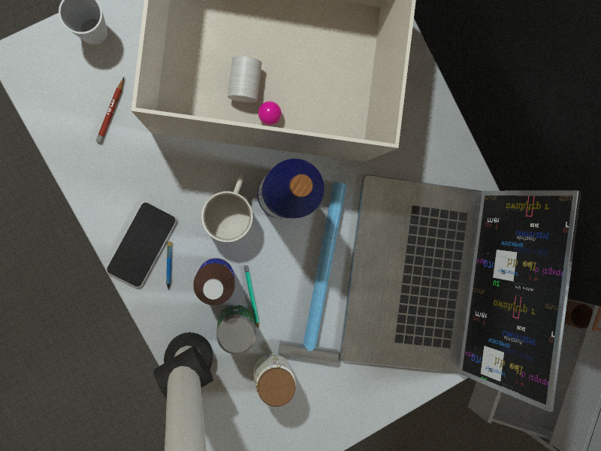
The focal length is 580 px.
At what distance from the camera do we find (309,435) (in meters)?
1.10

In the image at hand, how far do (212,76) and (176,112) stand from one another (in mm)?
94

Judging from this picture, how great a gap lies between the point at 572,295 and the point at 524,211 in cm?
35.3

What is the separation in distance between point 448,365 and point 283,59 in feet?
2.17

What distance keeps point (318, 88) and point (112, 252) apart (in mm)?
486

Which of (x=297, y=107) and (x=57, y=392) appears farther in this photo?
(x=57, y=392)

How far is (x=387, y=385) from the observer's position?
1.12 metres

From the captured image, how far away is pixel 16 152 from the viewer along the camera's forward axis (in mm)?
1848

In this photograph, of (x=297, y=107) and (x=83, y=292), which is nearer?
(x=297, y=107)

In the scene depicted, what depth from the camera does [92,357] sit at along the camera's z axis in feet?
6.19

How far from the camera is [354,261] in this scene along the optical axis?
109.4 centimetres

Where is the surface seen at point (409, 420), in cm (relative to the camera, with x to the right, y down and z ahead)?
(38.1, 67.9, 202.2)

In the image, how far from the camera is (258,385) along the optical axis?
977 mm

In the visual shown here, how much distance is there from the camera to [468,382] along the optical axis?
2.05 m

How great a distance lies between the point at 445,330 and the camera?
1117 mm

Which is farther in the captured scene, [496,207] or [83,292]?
[83,292]

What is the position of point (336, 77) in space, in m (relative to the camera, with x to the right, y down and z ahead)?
(0.069, -0.280, 1.094)
